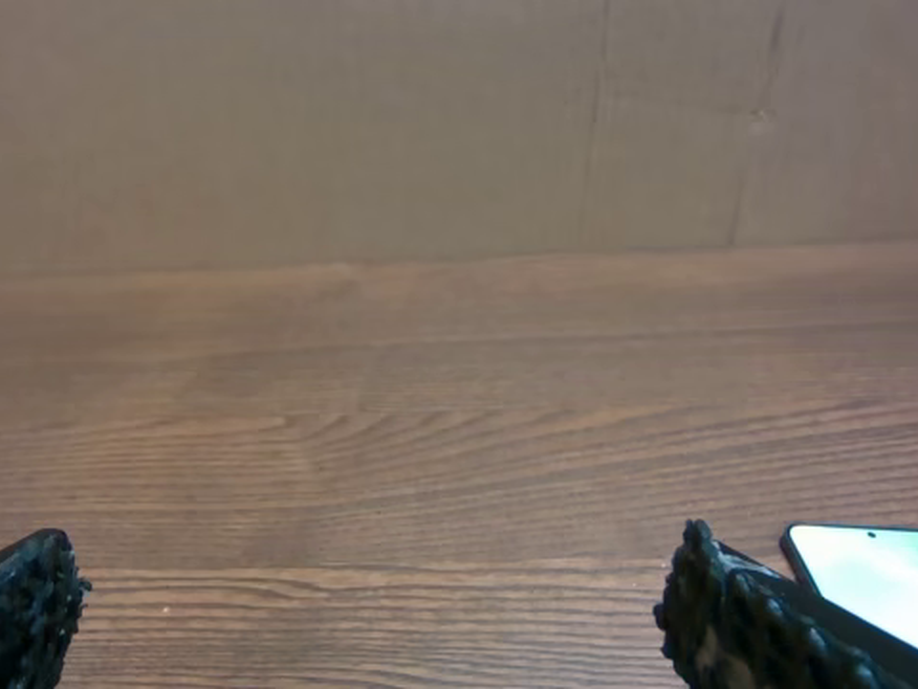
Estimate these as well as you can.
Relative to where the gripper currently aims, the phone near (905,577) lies 23 cm right and 13 cm down.
